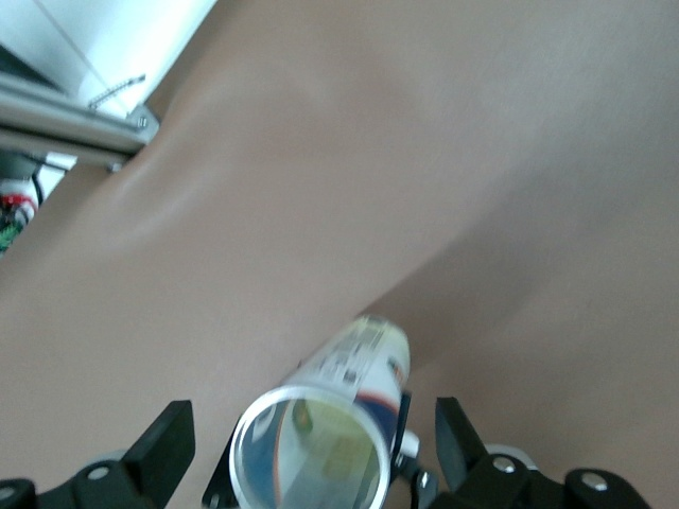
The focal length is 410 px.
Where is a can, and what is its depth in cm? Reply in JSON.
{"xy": [312, 444], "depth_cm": 21.4}
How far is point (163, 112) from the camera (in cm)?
42.2
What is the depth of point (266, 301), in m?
0.408
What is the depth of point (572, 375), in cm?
34.9
